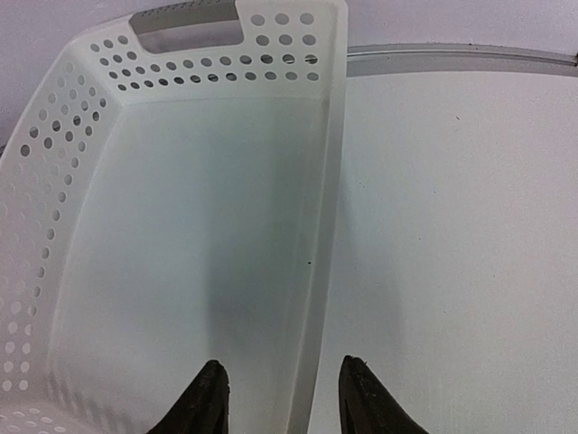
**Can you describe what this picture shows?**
An empty white plastic basket with round holes in its sides sits on a plain white surface, with two dark gripper fingers reaching in from the bottom edge.

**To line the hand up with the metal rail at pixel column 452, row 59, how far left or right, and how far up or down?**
0.153 meters to the right and 0.117 meters up in the tool frame.

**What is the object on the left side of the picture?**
A white plastic laundry basket

